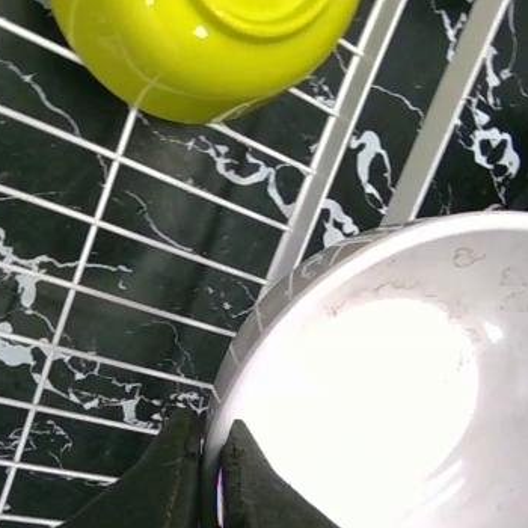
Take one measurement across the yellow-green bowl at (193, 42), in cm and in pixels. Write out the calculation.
Real size: about 8.8 cm
Edge pixels: (73, 48), (334, 48)
Apparent size = 334 - 73 = 261 px
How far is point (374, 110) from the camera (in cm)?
33.5
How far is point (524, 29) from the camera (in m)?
0.356
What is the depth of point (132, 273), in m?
0.311
